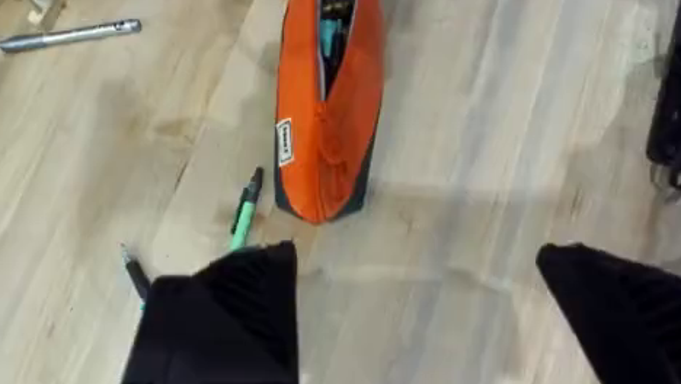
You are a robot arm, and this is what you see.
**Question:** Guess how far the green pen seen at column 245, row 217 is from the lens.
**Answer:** 45.8 centimetres

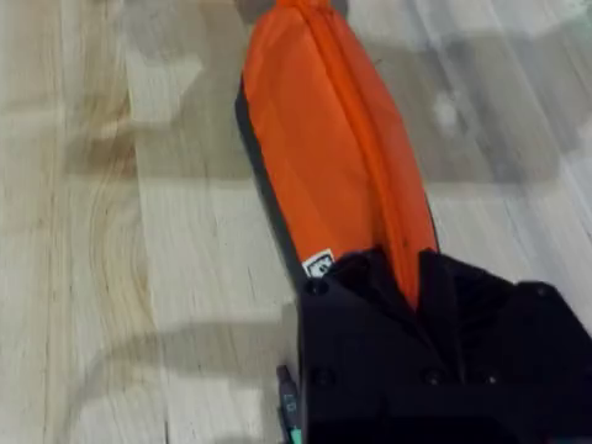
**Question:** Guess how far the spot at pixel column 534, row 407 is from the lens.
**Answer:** 9.8 centimetres

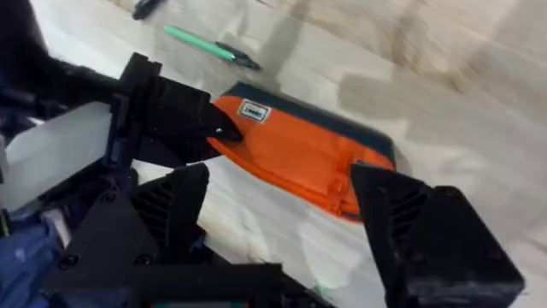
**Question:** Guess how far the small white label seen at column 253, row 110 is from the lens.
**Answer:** 35.7 centimetres

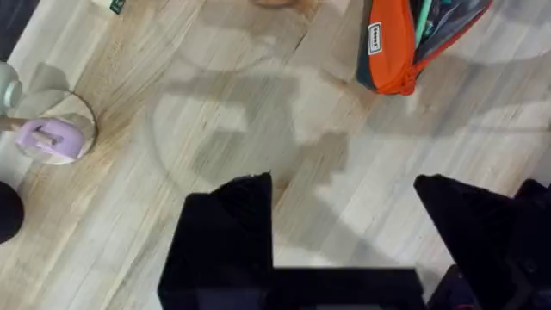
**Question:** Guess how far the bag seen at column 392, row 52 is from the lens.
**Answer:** 38.5 centimetres

